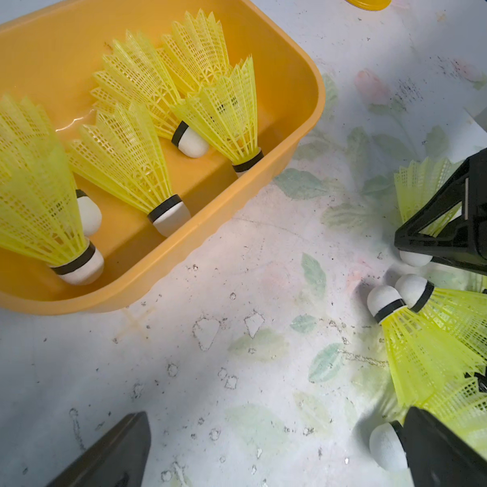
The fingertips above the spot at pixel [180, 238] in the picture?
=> No.
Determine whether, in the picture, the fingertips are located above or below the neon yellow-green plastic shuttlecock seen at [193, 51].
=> The fingertips appear below the neon yellow-green plastic shuttlecock seen at [193, 51] in the picture.
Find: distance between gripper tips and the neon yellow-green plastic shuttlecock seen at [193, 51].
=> Close to 23.9 cm.
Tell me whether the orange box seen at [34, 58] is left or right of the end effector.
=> I'd say left.
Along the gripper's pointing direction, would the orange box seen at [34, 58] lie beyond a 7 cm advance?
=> Yes
